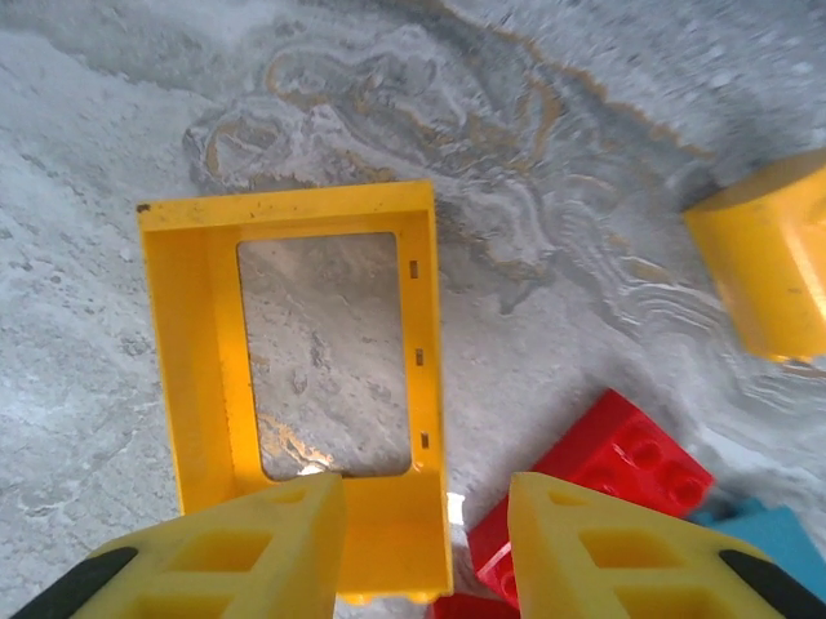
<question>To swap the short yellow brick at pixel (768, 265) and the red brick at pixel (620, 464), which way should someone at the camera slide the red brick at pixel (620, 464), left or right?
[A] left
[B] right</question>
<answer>[B]</answer>
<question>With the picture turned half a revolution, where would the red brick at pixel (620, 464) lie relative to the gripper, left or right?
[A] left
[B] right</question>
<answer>[A]</answer>
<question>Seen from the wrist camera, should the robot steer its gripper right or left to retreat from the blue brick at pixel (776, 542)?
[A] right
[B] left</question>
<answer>[B]</answer>
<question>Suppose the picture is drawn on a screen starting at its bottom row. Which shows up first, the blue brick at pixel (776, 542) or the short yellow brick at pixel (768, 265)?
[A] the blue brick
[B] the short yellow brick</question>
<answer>[A]</answer>
